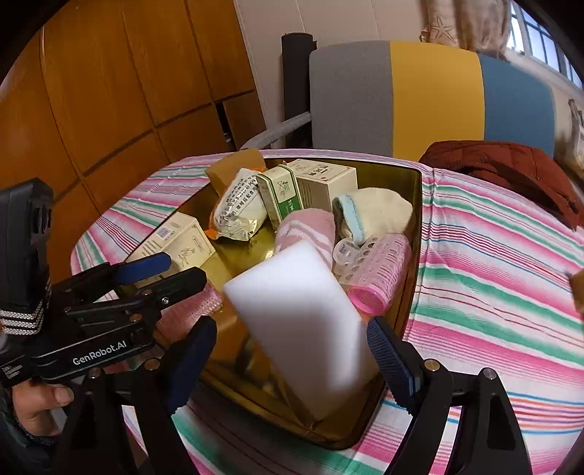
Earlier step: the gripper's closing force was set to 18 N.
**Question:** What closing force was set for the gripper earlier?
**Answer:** The closing force was set to 18 N.

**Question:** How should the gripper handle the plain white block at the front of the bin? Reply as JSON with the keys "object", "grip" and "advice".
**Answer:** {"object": "plain white block", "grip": "gentle pinch on opposite sides", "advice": "Close slowly in case it is soft, then lift it straight up so it clears the rim of the bin."}

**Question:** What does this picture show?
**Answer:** A black gripper reaches toward a dark-rimmed bin of mixed packages and a white block, set on a striped cloth with a grey, yellow and blue backrest behind.

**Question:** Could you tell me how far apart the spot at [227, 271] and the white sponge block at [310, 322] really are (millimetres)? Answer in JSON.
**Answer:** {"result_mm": 146}

